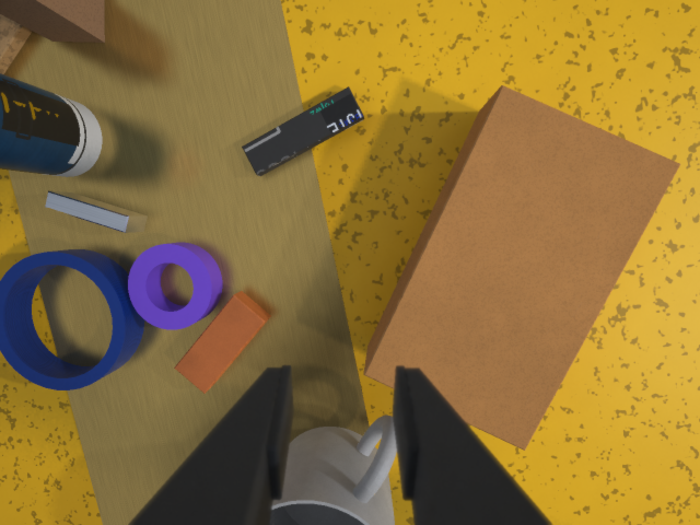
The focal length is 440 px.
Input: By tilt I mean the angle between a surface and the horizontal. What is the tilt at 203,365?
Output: ~0°
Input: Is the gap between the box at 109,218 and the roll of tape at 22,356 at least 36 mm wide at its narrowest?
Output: no
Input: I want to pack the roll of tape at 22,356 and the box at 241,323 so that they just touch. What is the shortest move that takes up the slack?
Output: ~34 mm
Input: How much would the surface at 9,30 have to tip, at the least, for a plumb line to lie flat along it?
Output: ~89°
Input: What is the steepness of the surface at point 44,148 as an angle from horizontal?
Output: ~90°
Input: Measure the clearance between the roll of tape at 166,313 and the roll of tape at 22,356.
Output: ~4 mm
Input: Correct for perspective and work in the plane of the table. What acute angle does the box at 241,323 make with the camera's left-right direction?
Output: ~50°
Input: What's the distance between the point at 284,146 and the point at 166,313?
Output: ~132 mm
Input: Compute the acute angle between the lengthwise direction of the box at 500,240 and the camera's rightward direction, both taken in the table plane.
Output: ~66°
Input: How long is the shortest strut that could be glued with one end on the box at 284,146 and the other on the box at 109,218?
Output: ~82 mm
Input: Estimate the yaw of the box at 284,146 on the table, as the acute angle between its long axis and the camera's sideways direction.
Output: ~27°
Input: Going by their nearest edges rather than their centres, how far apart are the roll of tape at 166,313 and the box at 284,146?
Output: ~63 mm
